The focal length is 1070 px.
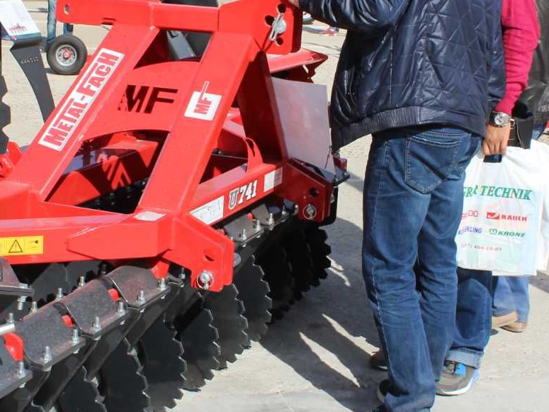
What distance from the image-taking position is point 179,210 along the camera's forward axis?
327 centimetres

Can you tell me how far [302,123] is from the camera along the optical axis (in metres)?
4.41

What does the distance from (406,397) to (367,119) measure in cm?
94

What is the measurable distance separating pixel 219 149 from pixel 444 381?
1.36 m

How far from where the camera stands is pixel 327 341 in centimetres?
453

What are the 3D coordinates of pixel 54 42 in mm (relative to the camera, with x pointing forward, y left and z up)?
(11452, 2395, 1783)

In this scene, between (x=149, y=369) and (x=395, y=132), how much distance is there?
1167mm

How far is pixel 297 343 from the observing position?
4481 millimetres

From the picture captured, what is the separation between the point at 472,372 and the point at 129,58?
1739 millimetres

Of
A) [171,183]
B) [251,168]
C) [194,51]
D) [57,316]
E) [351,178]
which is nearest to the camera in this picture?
[57,316]

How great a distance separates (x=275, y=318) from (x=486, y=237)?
1.10 m

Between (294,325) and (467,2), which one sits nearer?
(467,2)

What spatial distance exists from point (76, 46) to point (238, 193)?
27.1ft

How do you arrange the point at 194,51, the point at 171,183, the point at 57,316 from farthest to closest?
the point at 194,51, the point at 171,183, the point at 57,316

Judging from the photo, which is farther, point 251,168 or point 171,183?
point 251,168

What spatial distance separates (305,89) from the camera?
4458mm

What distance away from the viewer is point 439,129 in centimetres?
339

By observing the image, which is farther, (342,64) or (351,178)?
(351,178)

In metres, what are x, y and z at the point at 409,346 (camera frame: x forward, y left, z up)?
(3.54, -0.44, -0.46)

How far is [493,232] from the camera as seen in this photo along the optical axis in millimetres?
4016

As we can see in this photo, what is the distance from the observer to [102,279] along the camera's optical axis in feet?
9.94

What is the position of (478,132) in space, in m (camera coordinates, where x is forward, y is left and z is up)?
(3.48, -0.66, 0.24)

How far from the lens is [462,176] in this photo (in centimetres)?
357
